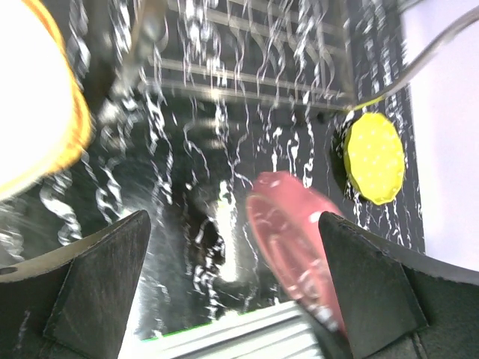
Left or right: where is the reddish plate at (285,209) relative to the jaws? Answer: Right.
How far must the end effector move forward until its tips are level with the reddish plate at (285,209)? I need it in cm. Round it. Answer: Approx. 5 centimetres.
